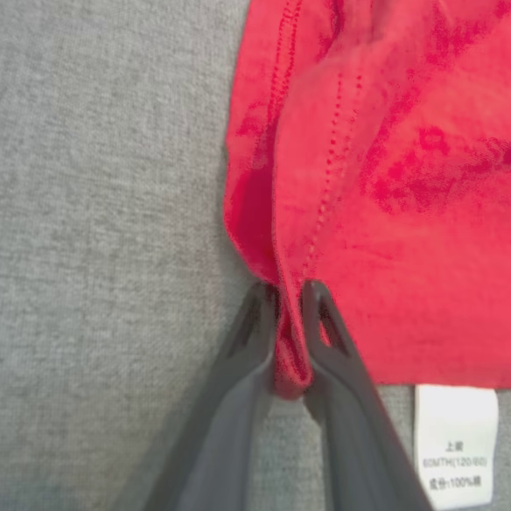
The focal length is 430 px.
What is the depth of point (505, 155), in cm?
14.4
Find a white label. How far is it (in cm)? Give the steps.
Location: (453, 447)
Endpoints: (453, 509), (457, 386)
Apparent size = sqrt((457 - 453)^2 + (509 - 386)^2) = 123 px
Real size ≈ 3.2 cm
Depth = focal length * real size / apparent size = 430 * 3.2 / 123 = 11.2 cm
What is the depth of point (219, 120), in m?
0.115
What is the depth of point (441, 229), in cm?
13.5
